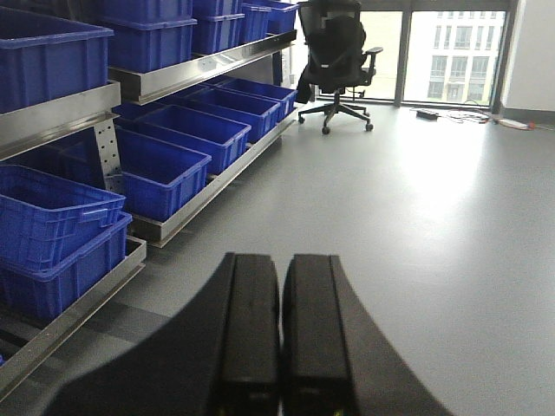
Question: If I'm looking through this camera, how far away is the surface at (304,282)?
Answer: 101 millimetres

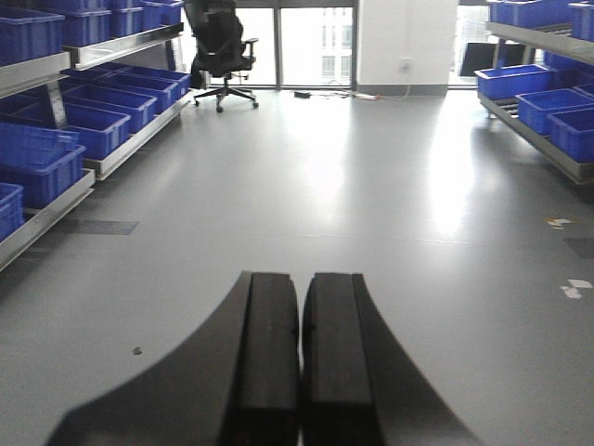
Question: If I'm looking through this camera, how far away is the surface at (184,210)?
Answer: 2271 millimetres

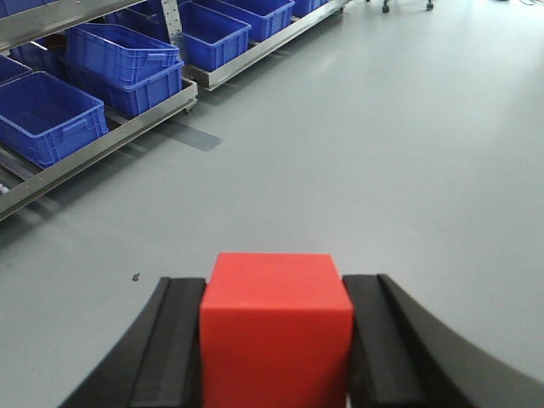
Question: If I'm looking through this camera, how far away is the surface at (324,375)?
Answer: 106 millimetres

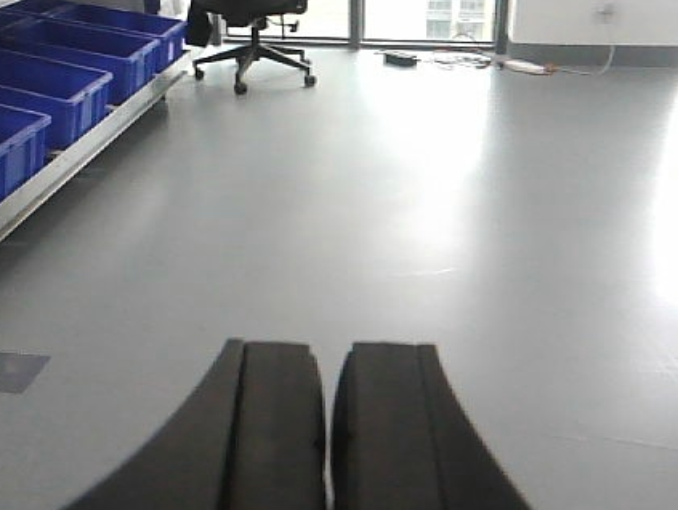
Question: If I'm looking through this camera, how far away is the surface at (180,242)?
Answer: 2221 millimetres

